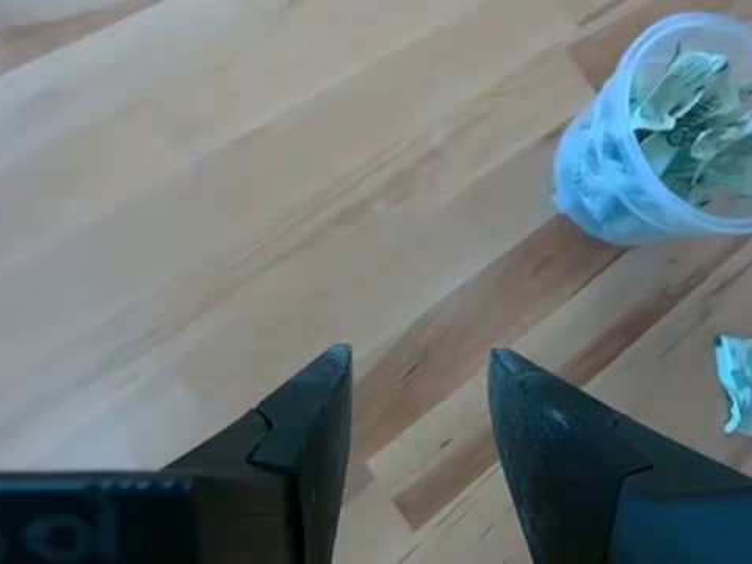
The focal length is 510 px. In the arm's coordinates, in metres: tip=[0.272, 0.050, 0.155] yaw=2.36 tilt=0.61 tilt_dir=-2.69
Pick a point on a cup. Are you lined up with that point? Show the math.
Cup: pixel (691, 133)
Going straight down, the gripper lands at: (334, 391)
Error right in the picture ≈ 0.159 m
Error up in the picture ≈ 0.118 m
Picture right, in the arm's axes = (cos(yaw), sin(yaw)) = (cos(2.36), sin(2.36)) = (-0.710, 0.704)
Picture up, in the arm's axes = (-sin(yaw), cos(yaw)) = (-0.704, -0.710)
Move = error right × picture right + error up × picture up = 0.159 × (-0.710, 0.704) + 0.118 × (-0.704, -0.710) = (-0.196, 0.028) m
Goal = tip + move = (0.272, 0.050) + (-0.196, 0.028) = (0.076, 0.078) m
Distance to move = √((-0.196)² + 0.028²) = 0.198 m
Lined up (within 0.02 m)? 0.198 ≥ 0.02, so no
